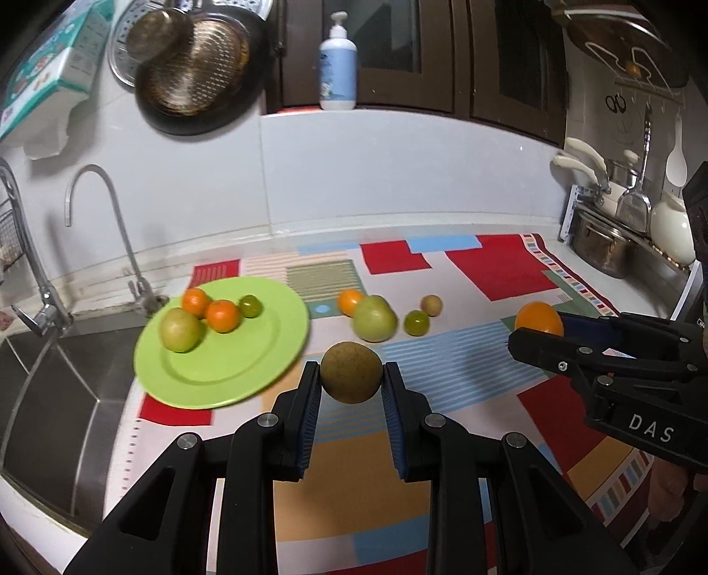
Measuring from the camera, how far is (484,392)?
234mm

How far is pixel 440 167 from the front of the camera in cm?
43.7

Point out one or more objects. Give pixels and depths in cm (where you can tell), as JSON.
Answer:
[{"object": "brown fruit", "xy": [352, 372], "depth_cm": 10.7}, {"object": "patterned mat", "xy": [500, 270], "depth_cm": 42.5}, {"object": "green plate", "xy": [248, 376], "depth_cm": 24.0}, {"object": "white-tiled wall", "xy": [398, 173], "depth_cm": 43.1}, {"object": "sink", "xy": [53, 376]}]

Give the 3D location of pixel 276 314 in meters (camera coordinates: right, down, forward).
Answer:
(-0.090, 0.017, 0.321)

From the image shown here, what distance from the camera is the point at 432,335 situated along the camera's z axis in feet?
0.993

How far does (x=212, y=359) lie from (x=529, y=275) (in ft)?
1.673

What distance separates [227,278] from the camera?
0.373 metres

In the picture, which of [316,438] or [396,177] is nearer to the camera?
[316,438]

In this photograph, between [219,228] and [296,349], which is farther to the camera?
[219,228]

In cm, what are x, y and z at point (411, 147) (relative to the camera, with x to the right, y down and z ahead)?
(10.4, -26.2, 40.6)

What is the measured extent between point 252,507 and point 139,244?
1.735 feet

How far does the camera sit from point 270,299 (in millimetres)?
343

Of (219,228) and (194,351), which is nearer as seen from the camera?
(194,351)

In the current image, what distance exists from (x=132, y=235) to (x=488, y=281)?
2.071ft

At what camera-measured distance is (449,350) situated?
0.923 feet

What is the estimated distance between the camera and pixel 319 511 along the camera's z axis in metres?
0.151

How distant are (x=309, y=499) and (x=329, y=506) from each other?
16 mm

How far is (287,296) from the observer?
33.7cm
